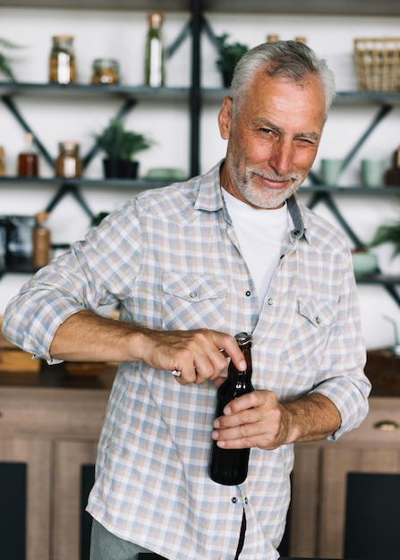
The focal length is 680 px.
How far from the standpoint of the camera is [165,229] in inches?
59.1

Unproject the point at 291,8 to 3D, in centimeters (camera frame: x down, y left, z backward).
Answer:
(-124, -42, -310)

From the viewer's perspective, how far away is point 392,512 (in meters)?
2.66

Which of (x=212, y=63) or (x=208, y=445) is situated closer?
(x=208, y=445)

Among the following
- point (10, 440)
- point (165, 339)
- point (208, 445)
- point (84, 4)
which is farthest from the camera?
point (84, 4)

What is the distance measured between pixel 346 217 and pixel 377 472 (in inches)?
48.1

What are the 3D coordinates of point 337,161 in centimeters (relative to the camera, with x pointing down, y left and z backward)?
(-53, -61, -303)

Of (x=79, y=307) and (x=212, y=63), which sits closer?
(x=79, y=307)

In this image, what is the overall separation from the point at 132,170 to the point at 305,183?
0.83 metres

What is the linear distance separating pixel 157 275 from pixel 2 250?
6.33 ft

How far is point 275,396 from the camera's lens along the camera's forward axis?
4.12 feet

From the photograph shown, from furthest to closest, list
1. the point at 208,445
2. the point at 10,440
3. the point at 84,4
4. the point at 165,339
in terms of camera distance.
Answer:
the point at 84,4, the point at 10,440, the point at 208,445, the point at 165,339

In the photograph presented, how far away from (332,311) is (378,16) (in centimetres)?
214

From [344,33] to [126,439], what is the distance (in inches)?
95.7

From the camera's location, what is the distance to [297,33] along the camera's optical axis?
3.18 meters

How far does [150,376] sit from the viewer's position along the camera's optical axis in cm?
146

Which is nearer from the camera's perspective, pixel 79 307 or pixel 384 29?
pixel 79 307

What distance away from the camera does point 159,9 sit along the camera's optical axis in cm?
313

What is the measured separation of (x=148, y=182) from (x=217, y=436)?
1.95m

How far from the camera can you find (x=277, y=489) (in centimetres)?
152

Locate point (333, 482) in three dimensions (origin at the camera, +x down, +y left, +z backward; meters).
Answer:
(0.78, -0.52, -2.63)

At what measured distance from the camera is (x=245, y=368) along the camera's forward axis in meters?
1.21

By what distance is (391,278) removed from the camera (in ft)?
10.2
